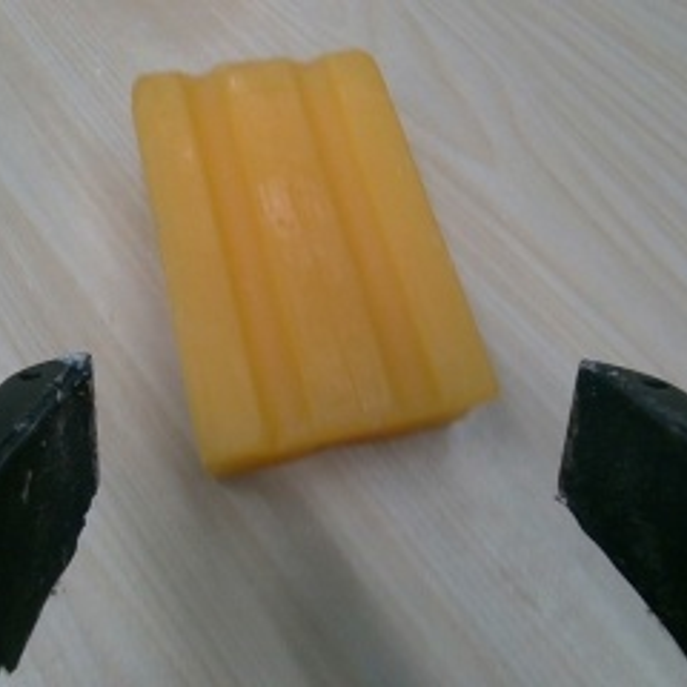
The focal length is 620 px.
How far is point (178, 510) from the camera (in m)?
0.160
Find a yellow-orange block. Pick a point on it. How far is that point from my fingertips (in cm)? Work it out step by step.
Where the fingertips would meet: at (317, 379), depth ≈ 11.2 cm
Yellow-orange block: at (333, 356), depth ≈ 14.6 cm
Ahead = object depth − fingertip depth = 14.6 − 11.2 = 3.4 cm
Right of the fingertips ≈ 0.6 cm
Down from the fingertips ≈ -0.3 cm
Total distance = √(ahead² + right² + down²) = √(3.4² + 0.6² + (-0.3)²) = 3.5 cm
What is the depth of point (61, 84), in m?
0.202
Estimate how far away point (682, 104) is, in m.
0.222
